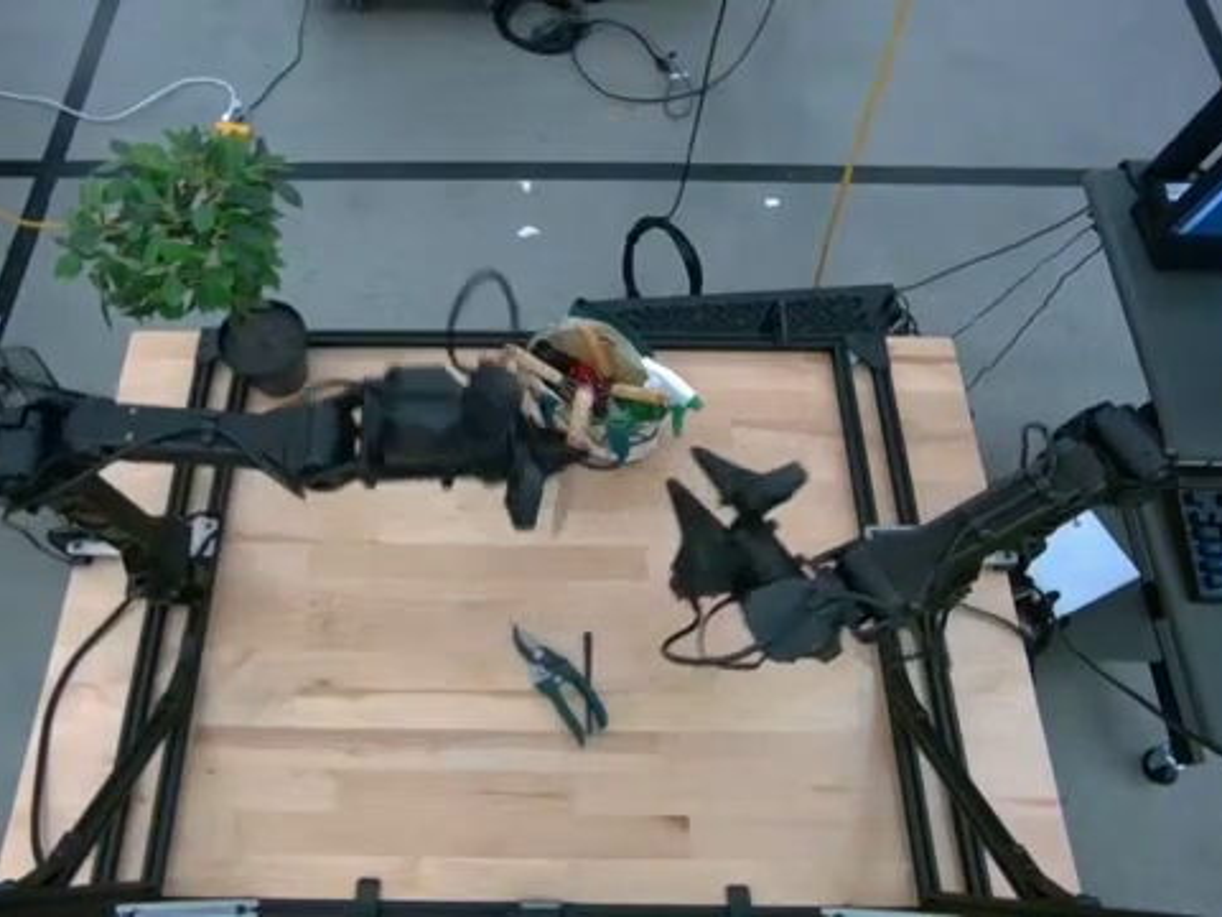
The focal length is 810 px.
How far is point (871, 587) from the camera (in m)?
0.68
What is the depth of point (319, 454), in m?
0.69
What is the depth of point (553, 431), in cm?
78.7
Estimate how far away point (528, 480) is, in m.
0.69
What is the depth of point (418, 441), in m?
0.66
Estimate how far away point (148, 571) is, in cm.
89.4
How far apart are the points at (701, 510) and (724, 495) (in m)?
0.08
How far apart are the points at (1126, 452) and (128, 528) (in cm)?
93.3
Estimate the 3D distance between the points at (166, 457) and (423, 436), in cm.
21.8
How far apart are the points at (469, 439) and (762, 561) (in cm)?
27.9
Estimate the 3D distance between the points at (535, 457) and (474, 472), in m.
0.06
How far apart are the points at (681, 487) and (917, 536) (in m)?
0.22
